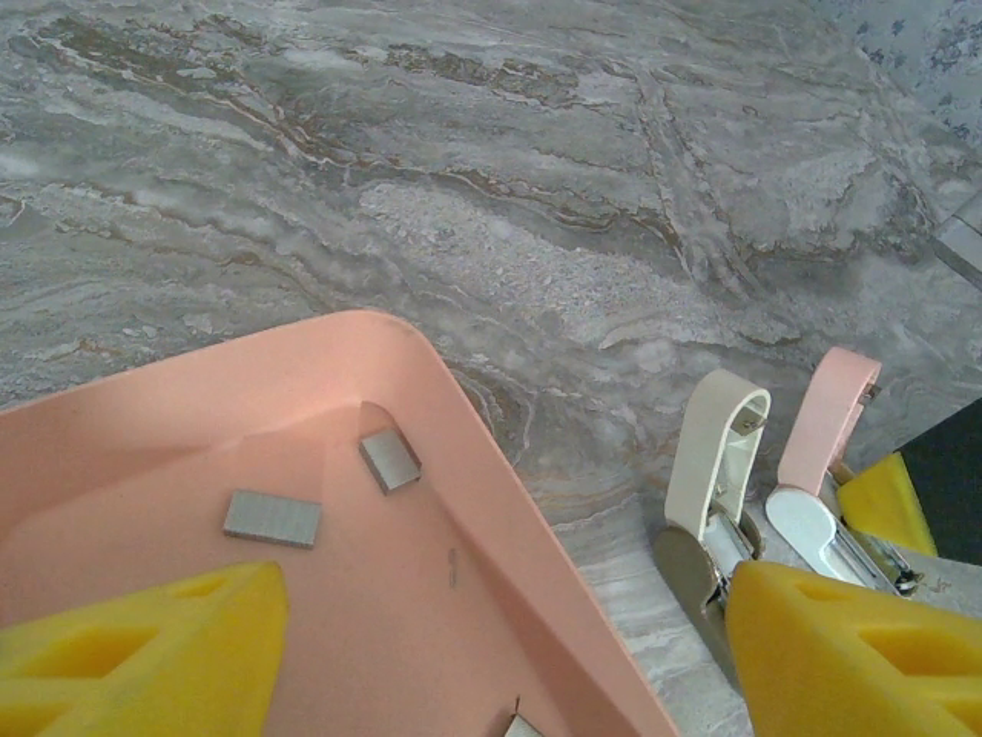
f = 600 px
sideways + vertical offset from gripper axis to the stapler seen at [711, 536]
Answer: right 2.8 inches, down 2.7 inches
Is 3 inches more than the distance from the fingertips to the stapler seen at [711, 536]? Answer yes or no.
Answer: no
